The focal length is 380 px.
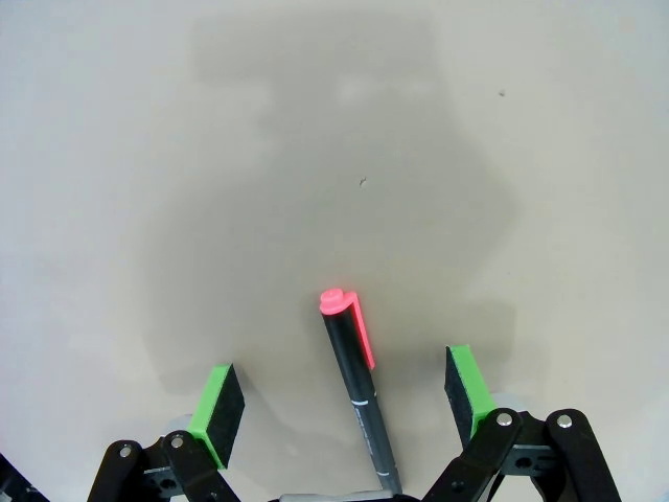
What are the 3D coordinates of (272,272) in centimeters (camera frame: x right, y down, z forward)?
(-2.3, 0.5, 13.5)

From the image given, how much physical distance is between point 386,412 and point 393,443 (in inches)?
0.91

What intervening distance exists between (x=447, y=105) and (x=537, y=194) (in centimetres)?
4.7

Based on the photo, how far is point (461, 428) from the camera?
0.113m

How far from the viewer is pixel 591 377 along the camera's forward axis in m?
0.158

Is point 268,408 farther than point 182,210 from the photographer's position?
Yes

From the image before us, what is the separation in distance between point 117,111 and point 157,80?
0.019 m

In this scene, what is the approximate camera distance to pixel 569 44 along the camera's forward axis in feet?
0.338

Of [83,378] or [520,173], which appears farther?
[83,378]

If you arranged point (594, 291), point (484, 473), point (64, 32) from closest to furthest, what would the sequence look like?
point (484, 473), point (64, 32), point (594, 291)

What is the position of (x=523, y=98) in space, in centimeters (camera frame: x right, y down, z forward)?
(6.4, -5.5, 11.2)

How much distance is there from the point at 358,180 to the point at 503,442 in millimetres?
91

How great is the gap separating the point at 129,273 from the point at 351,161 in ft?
0.314

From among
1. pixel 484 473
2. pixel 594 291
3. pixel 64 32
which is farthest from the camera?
pixel 594 291

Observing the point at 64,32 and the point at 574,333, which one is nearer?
the point at 64,32

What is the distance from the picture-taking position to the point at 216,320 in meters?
0.142

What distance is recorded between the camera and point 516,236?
13.0 cm

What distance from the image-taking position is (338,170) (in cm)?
12.2

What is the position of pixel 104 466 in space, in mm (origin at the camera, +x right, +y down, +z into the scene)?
(-63, 57, 78)

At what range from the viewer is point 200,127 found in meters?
0.116

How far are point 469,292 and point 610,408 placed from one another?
0.447 feet

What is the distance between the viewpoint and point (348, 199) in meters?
0.125

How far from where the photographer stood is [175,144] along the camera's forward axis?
0.118 meters
